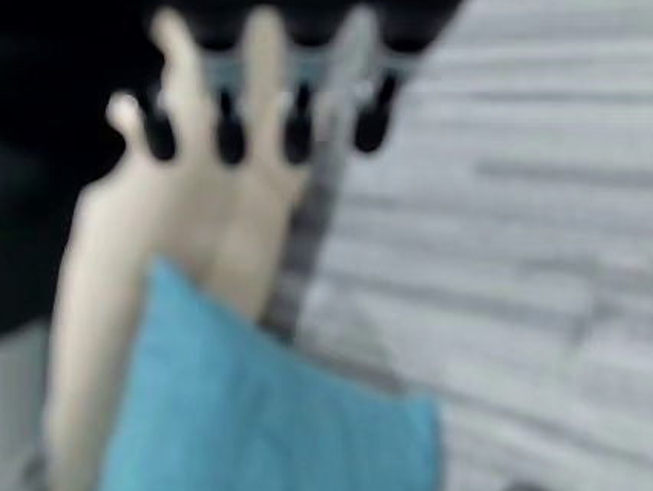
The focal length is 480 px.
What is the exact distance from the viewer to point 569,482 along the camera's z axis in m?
0.542

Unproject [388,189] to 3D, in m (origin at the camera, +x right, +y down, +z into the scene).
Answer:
(0.090, -0.083, 0.728)

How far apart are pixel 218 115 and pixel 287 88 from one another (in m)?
0.023

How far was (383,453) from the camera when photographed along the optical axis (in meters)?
0.517

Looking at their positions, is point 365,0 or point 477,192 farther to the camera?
point 477,192

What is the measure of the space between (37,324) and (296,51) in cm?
9.0

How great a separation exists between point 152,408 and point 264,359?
10.7cm

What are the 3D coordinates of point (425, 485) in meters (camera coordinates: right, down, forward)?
(0.106, 0.262, 0.550)

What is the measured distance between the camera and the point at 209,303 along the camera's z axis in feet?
1.478

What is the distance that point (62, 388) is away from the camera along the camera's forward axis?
1.368 ft

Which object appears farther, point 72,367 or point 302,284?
point 302,284

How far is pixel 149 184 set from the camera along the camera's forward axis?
0.489 meters

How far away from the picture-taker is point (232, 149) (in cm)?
15.5

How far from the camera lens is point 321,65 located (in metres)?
0.133

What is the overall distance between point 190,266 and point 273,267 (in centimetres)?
17.5

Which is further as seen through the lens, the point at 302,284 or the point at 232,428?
the point at 302,284

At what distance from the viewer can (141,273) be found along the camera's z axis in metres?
0.477
